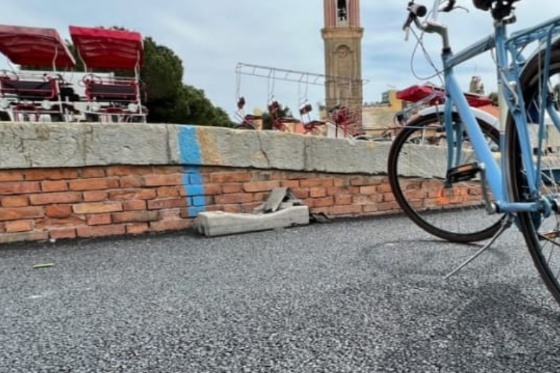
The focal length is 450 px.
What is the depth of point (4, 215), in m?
1.854
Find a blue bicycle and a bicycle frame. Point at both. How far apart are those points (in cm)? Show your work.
Blue bicycle: at (559, 159), depth ≈ 120.9 cm
Bicycle frame: at (514, 93), depth ≈ 123.8 cm
Difference in the image plane ≈ 20.8 cm
Depth difference = 123.8 - 120.9 = 2.9 cm
Distance = sqrt(difference in the image plane^2 + depth difference^2) = sqrt(20.8^2 + 2.9^2) = 21.0 cm
